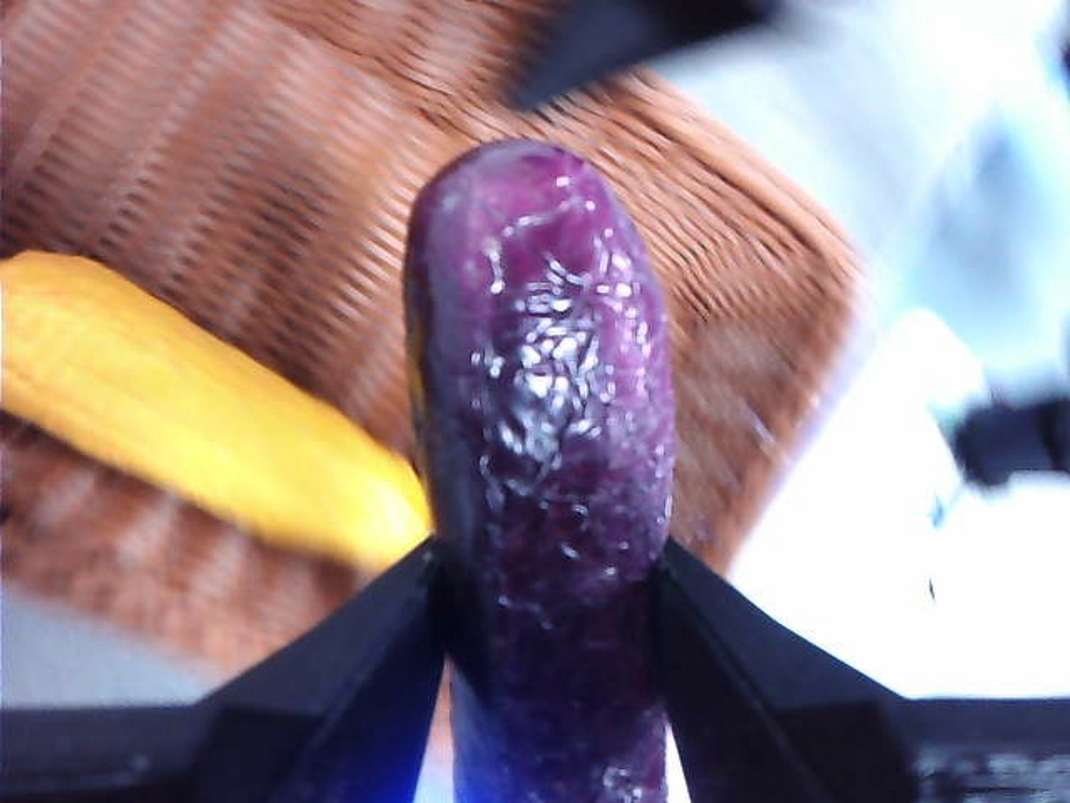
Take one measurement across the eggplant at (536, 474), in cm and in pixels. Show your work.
True size ≈ 3.3 cm
Endpoints: (428, 484), (673, 463)
Apparent size = √((673 − 428)² + (484 − 463)²) = 246 px
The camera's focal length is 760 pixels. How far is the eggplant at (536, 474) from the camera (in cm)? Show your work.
Depth = focal length × true size ÷ apparent size = 760 × 3.3 ÷ 246 = 10.2 cm
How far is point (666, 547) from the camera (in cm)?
10.8
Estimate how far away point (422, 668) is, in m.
0.094
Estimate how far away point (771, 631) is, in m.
0.085
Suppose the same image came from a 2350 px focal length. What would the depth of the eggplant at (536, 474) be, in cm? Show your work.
Depth = focal length × true size ÷ apparent size = 2350 × 3.3 ÷ 246 = 31.5 cm
